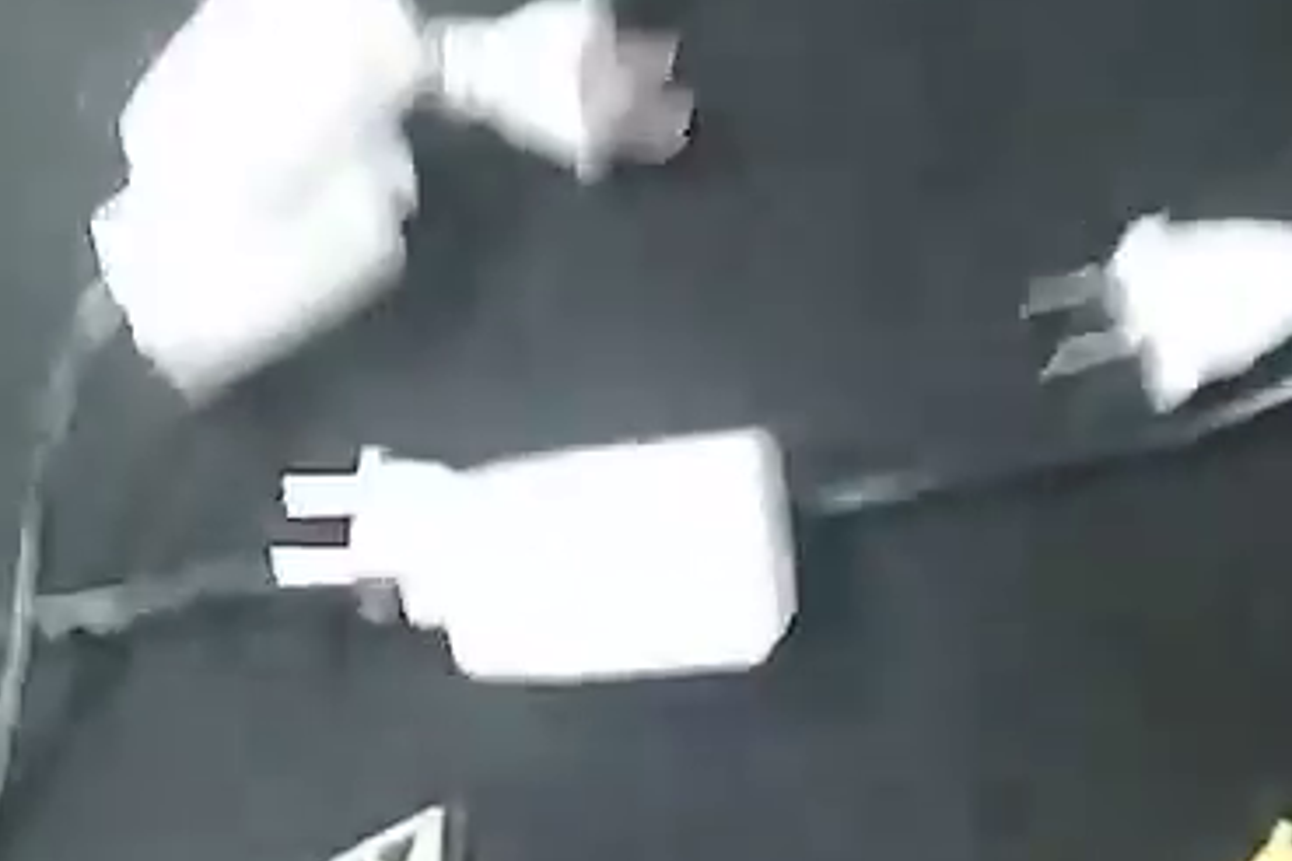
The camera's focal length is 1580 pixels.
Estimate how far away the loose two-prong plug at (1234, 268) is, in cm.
24.2
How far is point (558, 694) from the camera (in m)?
0.233
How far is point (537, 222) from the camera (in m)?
0.262
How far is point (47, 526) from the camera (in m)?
0.267
